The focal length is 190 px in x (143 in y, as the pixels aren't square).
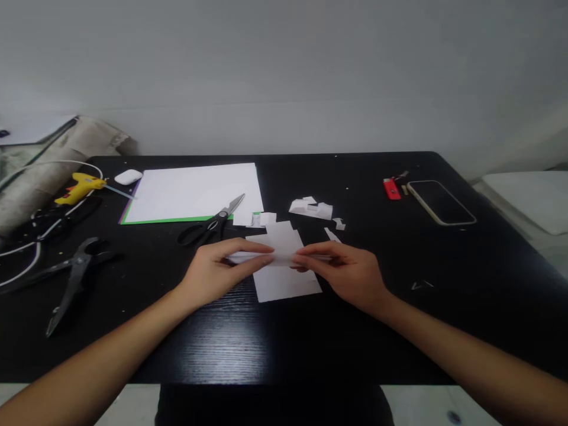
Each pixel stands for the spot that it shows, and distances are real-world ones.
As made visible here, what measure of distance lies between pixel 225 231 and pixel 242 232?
0.119ft

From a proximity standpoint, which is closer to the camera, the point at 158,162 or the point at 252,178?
the point at 252,178

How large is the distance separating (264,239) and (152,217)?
0.806ft

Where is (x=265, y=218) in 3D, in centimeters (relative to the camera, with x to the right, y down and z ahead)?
(-3.8, 1.6, 37.6)

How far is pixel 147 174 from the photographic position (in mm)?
446

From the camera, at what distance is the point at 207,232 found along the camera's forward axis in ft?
1.157

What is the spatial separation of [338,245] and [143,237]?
14.14 inches

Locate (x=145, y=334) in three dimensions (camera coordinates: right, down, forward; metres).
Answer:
(-0.153, 0.178, 0.192)

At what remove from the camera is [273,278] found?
31.1cm

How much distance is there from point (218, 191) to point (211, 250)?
0.241 meters

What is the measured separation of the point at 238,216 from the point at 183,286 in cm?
19.5

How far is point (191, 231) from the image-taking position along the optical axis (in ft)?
1.154

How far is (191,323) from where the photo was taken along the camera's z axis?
0.518 meters

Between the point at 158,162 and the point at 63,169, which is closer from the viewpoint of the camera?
the point at 63,169

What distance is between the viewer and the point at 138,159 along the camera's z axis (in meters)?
0.726

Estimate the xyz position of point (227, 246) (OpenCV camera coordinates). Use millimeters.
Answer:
(-72, 56, 233)

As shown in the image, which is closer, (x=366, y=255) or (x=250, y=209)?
(x=366, y=255)

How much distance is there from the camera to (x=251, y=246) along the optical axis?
24.4cm

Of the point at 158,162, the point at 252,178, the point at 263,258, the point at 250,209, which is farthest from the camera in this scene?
the point at 158,162

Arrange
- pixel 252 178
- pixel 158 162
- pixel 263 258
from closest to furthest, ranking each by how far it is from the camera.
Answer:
pixel 263 258, pixel 252 178, pixel 158 162

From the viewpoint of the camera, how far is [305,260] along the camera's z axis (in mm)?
255

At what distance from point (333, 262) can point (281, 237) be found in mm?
108

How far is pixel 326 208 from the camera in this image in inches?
15.95
